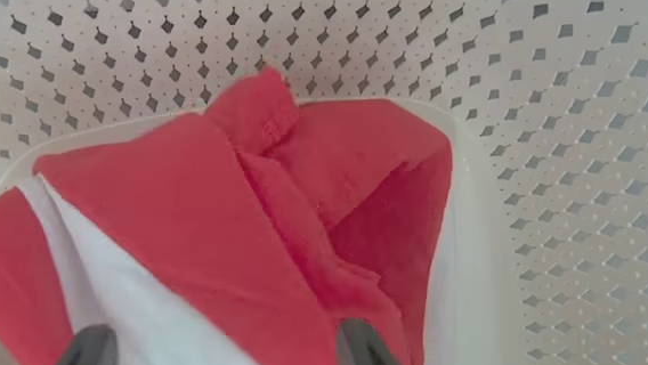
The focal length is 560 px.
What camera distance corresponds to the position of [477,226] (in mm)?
238

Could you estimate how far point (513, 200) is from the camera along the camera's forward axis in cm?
22.4

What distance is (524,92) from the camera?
0.697 ft

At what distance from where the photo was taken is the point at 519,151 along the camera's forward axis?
221 mm

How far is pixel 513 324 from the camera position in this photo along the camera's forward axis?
0.222m

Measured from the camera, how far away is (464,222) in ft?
0.795

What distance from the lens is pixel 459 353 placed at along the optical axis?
23.3 cm

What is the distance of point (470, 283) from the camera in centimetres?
23.8
